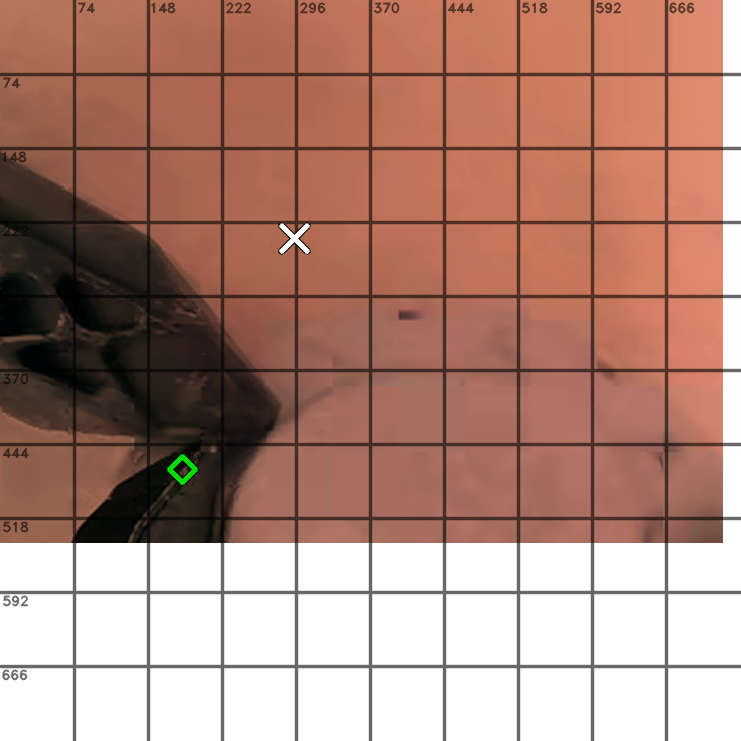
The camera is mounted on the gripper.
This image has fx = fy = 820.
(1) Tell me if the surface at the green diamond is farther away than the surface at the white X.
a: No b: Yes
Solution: a
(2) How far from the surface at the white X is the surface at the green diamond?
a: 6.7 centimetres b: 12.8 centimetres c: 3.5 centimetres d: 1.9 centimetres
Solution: a
